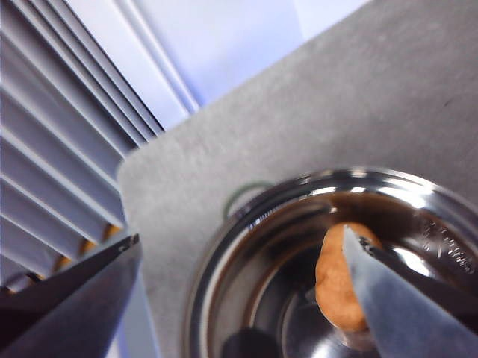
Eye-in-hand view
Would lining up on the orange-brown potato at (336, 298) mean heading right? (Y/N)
Y

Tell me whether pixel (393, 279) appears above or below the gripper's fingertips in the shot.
below

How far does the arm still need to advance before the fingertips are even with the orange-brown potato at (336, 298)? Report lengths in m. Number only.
0.100

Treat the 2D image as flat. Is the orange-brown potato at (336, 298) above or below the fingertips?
below

